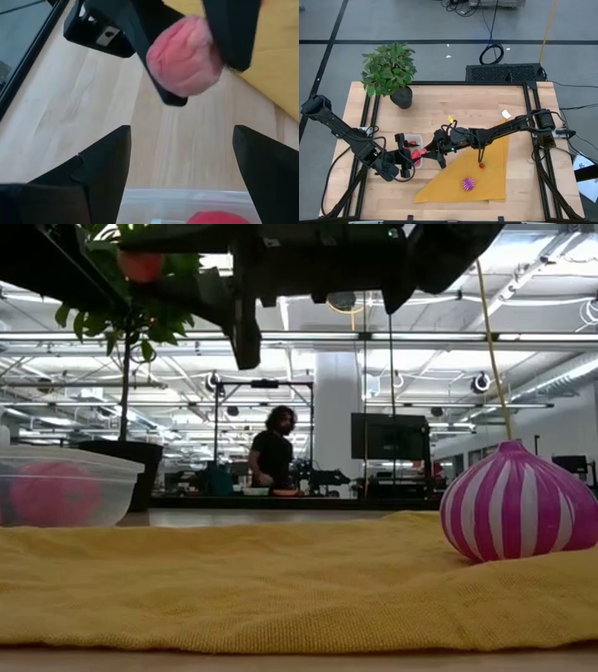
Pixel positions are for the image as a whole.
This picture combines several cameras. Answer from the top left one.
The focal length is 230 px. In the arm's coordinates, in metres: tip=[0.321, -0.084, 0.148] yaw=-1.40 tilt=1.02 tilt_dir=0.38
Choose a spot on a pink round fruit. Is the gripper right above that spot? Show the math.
Pink round fruit: at (184, 65)
Spot straight below the gripper: (218, 192)
Error right in the image: about 0.012 m (measured in the arm's xy plane; from this camera angle, the point appears left of the landing spot)
Error up in the image: about 0.005 m
Image right, in the arm's axes = (cos(yaw), sin(yaw)) = (cos(-1.40), sin(-1.40)) = (0.170, -0.985)
Image up, in the arm's axes = (-sin(yaw), cos(yaw)) = (0.985, 0.170)
Move = error right * image right + error up * image up = 0.012 * (0.170, -0.985) + 0.005 * (0.985, 0.170) = (0.007, -0.011) m
New position = tip + move = (0.321, -0.084) + (0.007, -0.011) = (0.328, -0.095) m
Distance to move = sqrt(0.007^2 + (-0.011)^2) = 0.013 m
Lined up (within 0.02 m)? 0.013 < 0.02, so yes
